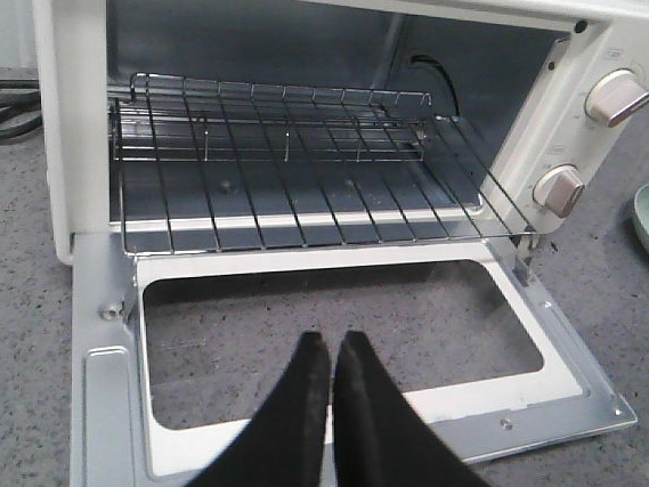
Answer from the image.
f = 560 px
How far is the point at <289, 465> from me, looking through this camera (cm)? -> 7.0
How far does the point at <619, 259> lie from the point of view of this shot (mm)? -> 486
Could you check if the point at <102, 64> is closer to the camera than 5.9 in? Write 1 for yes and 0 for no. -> 0
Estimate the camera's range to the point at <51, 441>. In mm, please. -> 276
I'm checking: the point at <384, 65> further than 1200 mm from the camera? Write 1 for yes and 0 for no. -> 0
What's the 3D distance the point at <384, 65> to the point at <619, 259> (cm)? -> 27.1
